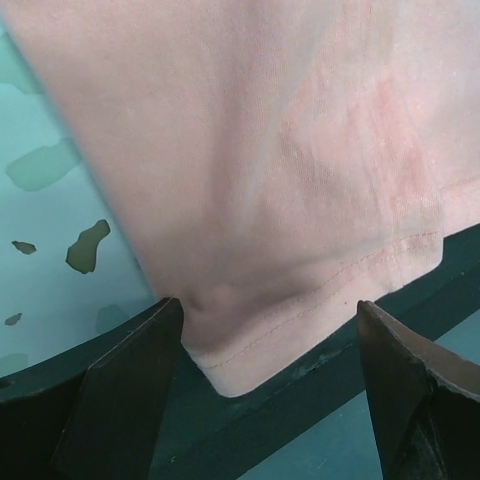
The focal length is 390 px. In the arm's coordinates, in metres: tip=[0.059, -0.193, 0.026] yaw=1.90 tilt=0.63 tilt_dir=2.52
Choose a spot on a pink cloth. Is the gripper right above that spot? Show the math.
Pink cloth: pixel (288, 152)
Going straight down, the gripper lands at: (254, 292)
Gap right in the picture ≈ 0.017 m
Gap up in the picture ≈ 0.055 m
Picture right, in the arm's axes = (cos(yaw), sin(yaw)) = (cos(1.90), sin(1.90)) = (-0.323, 0.946)
Picture up, in the arm's axes = (-sin(yaw), cos(yaw)) = (-0.946, -0.323)
Move = gap right × picture right + gap up × picture up = 0.017 × (-0.323, 0.946) + 0.055 × (-0.946, -0.323) = (-0.058, -0.002) m
New position = tip + move = (0.059, -0.193) + (-0.058, -0.002) = (0.001, -0.195) m
Distance to move = √((-0.058)² + (-0.002)²) = 0.058 m
Lined up (within 0.02 m)? 0.058 ≥ 0.02, so no
